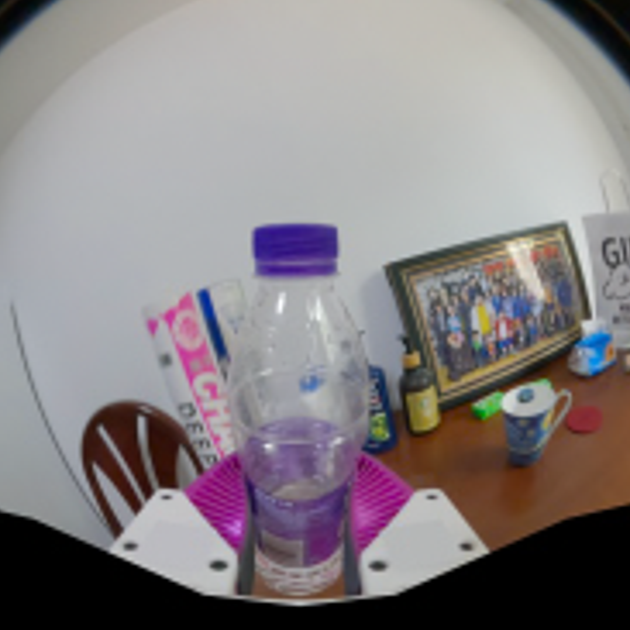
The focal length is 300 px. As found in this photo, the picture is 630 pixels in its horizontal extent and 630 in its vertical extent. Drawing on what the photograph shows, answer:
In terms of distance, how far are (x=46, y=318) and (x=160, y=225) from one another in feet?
1.864

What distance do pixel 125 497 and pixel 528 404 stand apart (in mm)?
928

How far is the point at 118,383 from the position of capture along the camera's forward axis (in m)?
0.721

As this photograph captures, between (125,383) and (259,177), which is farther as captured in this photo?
(125,383)

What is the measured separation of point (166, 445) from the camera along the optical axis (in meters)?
0.591

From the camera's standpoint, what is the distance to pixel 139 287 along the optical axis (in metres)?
0.695

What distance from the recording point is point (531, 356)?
59.9 cm

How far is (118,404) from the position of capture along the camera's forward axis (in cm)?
60.3

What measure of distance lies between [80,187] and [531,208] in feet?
4.513

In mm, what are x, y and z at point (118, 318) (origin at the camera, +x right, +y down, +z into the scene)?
(-540, 2, 704)

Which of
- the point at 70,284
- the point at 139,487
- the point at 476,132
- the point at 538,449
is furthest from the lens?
the point at 70,284

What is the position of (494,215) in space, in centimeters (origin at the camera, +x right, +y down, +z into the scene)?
(47.4, -26.9, 65.9)

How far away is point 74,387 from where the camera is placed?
72.8 centimetres

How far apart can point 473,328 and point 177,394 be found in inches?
23.84

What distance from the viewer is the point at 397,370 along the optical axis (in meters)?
0.692

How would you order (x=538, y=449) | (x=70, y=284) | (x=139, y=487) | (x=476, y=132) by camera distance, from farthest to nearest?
(x=70, y=284) > (x=476, y=132) > (x=139, y=487) > (x=538, y=449)

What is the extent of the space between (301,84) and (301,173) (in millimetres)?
298

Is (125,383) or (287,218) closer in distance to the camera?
(287,218)

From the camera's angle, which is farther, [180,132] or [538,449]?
[180,132]

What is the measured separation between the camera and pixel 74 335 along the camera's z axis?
713mm

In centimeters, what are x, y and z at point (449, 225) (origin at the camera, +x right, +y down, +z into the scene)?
(33.1, -22.3, 66.7)

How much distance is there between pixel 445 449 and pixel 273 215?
617mm

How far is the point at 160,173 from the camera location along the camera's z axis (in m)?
0.667
